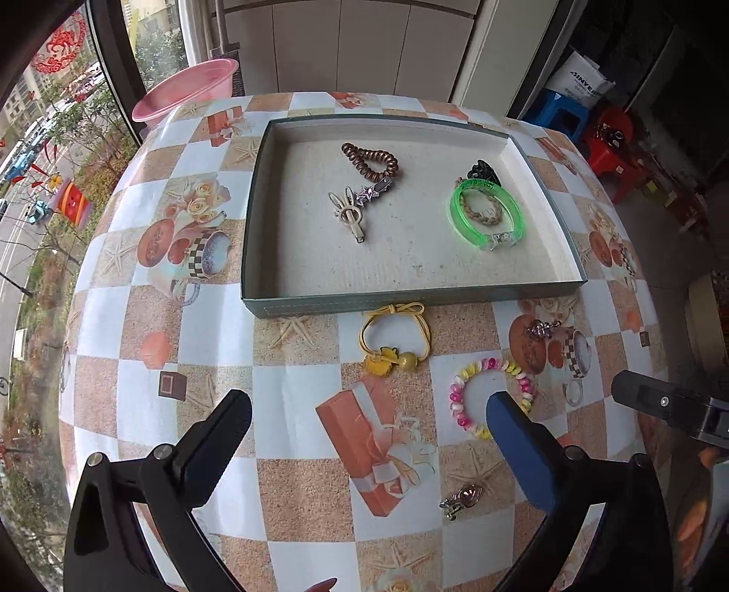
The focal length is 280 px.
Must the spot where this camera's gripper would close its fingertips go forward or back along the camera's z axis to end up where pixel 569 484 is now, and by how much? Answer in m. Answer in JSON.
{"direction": "back", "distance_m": 0.080}

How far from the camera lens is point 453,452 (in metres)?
0.175

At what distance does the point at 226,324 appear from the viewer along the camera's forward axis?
0.624 feet

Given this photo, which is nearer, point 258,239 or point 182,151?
point 258,239

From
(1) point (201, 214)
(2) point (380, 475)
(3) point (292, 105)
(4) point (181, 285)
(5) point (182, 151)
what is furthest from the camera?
(3) point (292, 105)

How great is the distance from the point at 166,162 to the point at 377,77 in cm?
124.1

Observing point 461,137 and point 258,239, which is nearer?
point 258,239

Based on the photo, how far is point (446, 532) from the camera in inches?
6.01

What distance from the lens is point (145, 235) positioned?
200 mm

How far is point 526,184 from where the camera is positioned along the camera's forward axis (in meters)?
0.263

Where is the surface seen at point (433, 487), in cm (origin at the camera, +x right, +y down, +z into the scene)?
(4.6, 12.3, 16.5)

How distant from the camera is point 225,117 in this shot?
10.76 inches

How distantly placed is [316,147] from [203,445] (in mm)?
292

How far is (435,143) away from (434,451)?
31.7 centimetres

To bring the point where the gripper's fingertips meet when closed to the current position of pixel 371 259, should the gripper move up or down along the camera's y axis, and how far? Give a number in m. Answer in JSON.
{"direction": "up", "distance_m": 0.075}

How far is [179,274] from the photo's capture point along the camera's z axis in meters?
0.195

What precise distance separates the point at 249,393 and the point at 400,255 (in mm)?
155

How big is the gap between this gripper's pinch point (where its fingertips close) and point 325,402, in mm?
63

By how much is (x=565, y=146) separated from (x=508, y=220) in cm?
32.0

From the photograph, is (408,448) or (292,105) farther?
(292,105)

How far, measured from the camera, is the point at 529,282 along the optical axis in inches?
9.00

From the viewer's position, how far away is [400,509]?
0.158 meters

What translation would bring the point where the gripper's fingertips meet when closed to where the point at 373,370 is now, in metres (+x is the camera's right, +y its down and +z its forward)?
(0.004, 0.004, 0.055)

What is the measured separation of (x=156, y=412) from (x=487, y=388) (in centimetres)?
25.1

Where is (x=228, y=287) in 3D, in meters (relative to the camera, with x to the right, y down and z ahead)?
(-0.109, -0.019, 0.201)

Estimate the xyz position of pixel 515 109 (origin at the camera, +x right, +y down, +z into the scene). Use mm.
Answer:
(743, -1014, 990)

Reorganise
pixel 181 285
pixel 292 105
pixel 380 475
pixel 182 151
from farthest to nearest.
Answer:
1. pixel 292 105
2. pixel 182 151
3. pixel 181 285
4. pixel 380 475
